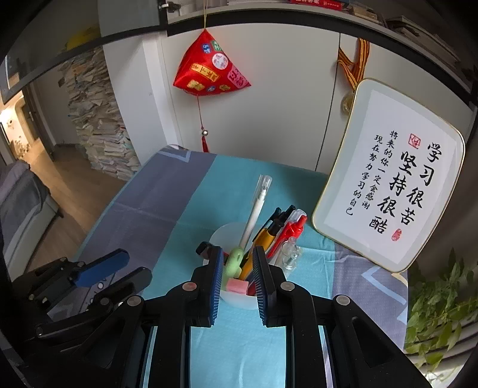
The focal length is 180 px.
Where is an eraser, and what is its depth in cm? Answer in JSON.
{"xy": [238, 285], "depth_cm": 13.7}
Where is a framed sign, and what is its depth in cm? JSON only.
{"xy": [392, 178], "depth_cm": 17.5}
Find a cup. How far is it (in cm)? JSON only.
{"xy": [223, 239], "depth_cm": 16.5}
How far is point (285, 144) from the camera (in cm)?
53.7
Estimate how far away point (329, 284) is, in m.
0.209
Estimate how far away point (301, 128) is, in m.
0.479
